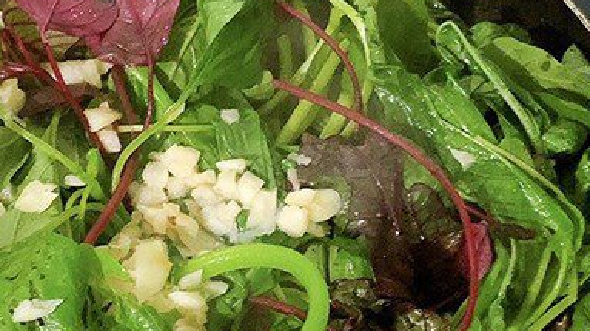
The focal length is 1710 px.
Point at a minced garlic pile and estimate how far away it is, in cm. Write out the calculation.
Pixel: (204, 228)
Endpoints: (130, 274), (336, 191)
Size in pixels = sqrt((336 - 130)**2 + (274 - 191)**2) = 222 px
Actual size ~ 5.9 cm
Depth = focal length * actual size / size in pixels = 1710 * 5.9 / 222 = 45.4 cm
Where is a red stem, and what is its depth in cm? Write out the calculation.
Pixel: (445, 185)
Endpoints: (304, 16), (473, 314)
Size in pixels = sqrt((473 - 304)**2 + (314 - 16)**2) = 343 px
Actual size ~ 9.1 cm
Depth = focal length * actual size / size in pixels = 1710 * 9.1 / 343 = 45.4 cm
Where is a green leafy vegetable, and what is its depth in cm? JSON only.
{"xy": [108, 290], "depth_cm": 42.4}
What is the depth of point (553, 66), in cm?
47.2
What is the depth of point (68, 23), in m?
0.473
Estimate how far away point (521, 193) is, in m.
0.453
